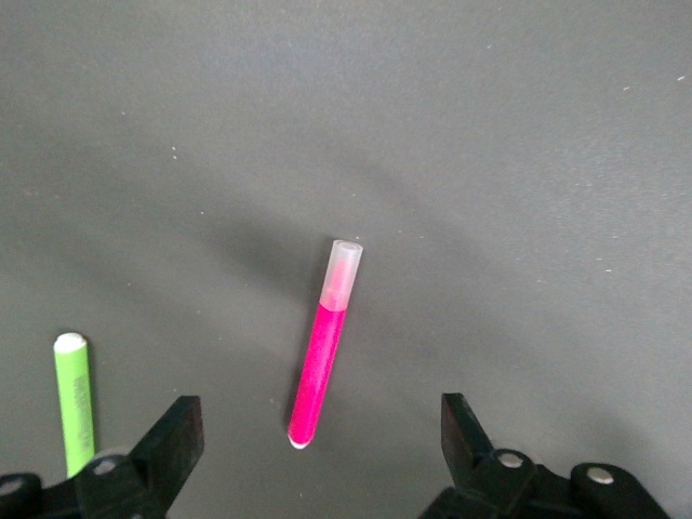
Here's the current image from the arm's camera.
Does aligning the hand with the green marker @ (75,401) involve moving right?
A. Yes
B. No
B
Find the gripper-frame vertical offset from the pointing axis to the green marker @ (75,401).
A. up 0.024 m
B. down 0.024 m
B
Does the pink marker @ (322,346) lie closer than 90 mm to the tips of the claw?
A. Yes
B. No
A
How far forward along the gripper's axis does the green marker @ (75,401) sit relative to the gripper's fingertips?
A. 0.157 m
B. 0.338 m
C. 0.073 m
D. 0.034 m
C
